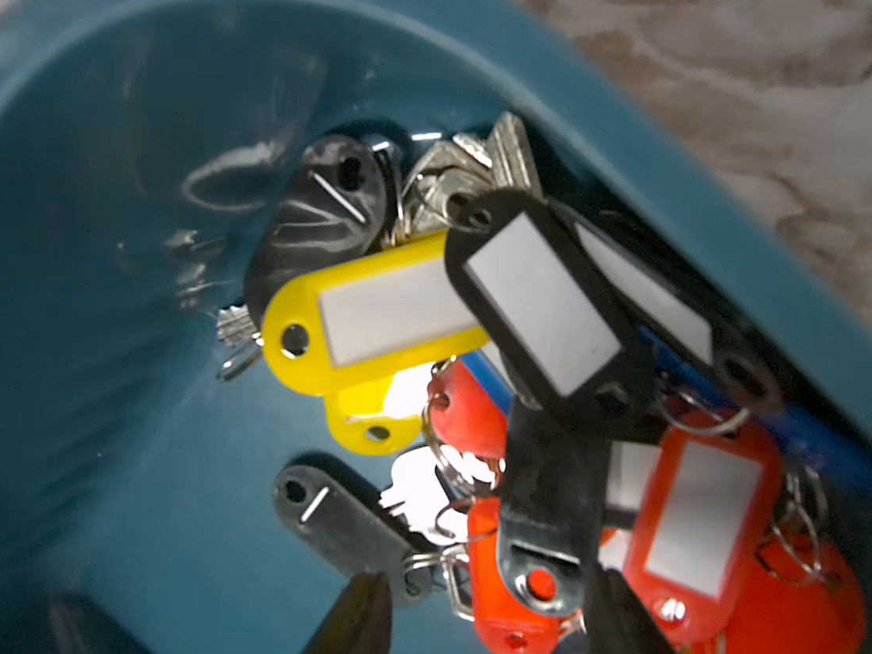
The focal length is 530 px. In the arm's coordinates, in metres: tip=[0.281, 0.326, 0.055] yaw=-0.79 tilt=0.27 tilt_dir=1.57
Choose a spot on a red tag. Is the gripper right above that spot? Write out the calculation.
Red tag: pixel (504, 605)
Spot straight below the gripper: (510, 525)
Error right in the image: about -0.003 m
Error up in the image: about -0.027 m
Image right, in the arm's axes = (cos(yaw), sin(yaw)) = (cos(-0.79), sin(-0.79)) = (0.704, -0.710)
Image up, in the arm's axes = (-sin(yaw), cos(yaw)) = (0.710, 0.704)
Move = error right * image right + error up * image up = -0.003 * (0.704, -0.710) + (-0.027) * (0.710, 0.704) = (-0.021, -0.017) m
Goal = tip + move = (0.281, 0.326) + (-0.021, -0.017) = (0.260, 0.309) m
Length of the move = sqrt((-0.021)^2 + (-0.017)^2) = 0.027 m
Lined up (within 0.02 m)? 0.027 >= 0.02, so no
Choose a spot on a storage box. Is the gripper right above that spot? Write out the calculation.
Storage box: pixel (72, 31)
Spot straight below the gripper: (510, 525)
Error right in the image: about -0.034 m
Error up in the image: about 0.083 m
Image right, in the arm's axes = (cos(yaw), sin(yaw)) = (cos(-0.79), sin(-0.79)) = (0.704, -0.710)
Image up, in the arm's axes = (-sin(yaw), cos(yaw)) = (0.710, 0.704)
Move = error right * image right + error up * image up = -0.034 * (0.704, -0.710) + 0.083 * (0.710, 0.704) = (0.035, 0.083) m
Goal = tip + move = (0.281, 0.326) + (0.035, 0.083) = (0.316, 0.409) m
Length of the move = sqrt(0.035^2 + 0.083^2) = 0.090 m
Lined up (within 0.02 m)? 0.090 >= 0.02, so no
